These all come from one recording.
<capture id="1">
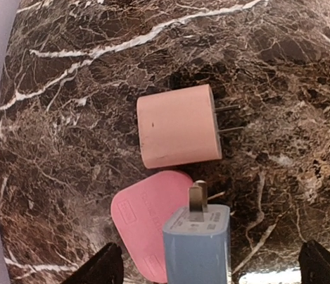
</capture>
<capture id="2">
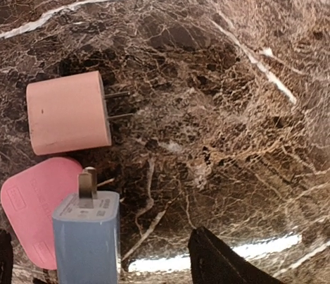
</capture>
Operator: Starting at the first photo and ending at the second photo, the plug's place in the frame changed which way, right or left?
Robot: left
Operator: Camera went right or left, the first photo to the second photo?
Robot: right
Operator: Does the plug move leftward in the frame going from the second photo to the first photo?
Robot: no
